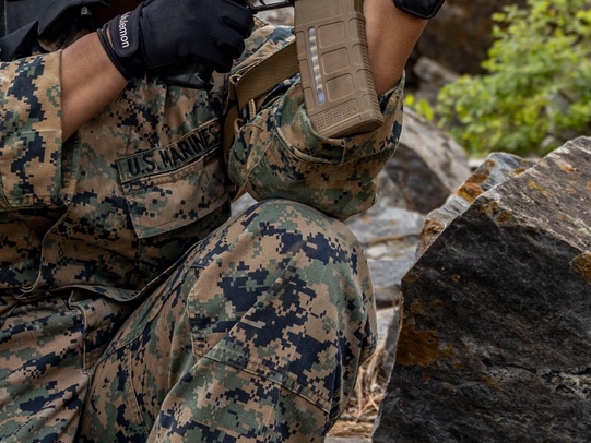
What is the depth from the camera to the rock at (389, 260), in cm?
471.9
